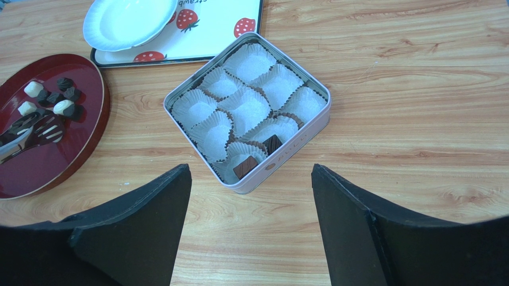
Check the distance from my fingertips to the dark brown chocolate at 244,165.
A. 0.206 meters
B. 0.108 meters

A

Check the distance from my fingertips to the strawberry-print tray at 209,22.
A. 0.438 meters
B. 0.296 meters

A

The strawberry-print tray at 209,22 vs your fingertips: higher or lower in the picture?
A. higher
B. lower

A

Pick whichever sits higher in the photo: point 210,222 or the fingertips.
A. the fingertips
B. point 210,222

A

